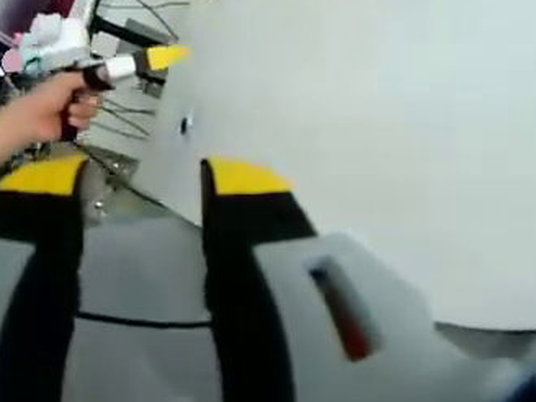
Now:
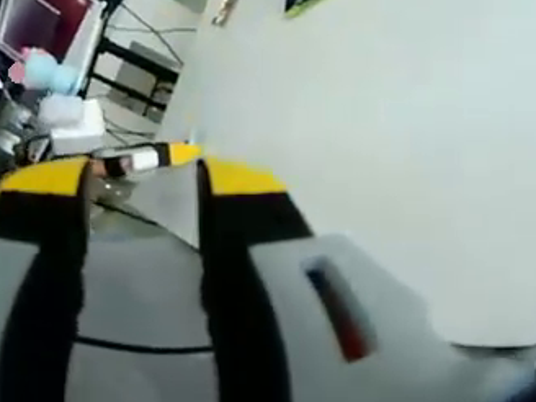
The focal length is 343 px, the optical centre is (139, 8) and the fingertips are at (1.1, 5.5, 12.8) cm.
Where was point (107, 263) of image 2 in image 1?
[111, 248]
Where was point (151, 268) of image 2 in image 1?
[155, 249]
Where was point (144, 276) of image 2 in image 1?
[148, 257]
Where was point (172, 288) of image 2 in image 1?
[178, 270]
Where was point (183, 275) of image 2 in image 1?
[187, 255]
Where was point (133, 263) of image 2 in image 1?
[137, 245]
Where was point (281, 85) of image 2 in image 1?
[278, 55]
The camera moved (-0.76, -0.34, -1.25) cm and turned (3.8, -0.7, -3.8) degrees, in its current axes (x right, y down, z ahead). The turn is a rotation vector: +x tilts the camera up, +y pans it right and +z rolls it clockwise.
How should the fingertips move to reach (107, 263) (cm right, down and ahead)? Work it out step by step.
In image 1: (111, 248)
Lens distortion: too large to triangulate
Estimated depth ≈ 28.4 cm
Right of the camera ≈ -3.5 cm
Down from the camera ≈ 26.7 cm
Offset = (right, down, depth) − fingertips = (-3.5, 26.7, 28.4) − (1.1, 5.5, 12.8) = (-4.6, 21.2, 15.6) cm
Would closing now pinch that exact spot? no
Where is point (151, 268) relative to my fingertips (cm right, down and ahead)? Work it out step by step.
In image 1: (155, 249)
Lens distortion: too large to triangulate
Estimated depth ≈ 28.0 cm
Right of the camera ≈ 1.2 cm
Down from the camera ≈ 27.1 cm
Offset = (right, down, depth) − fingertips = (1.2, 27.1, 28.0) − (1.1, 5.5, 12.8) = (0.1, 21.6, 15.2) cm
Would closing now pinch that exact spot? no
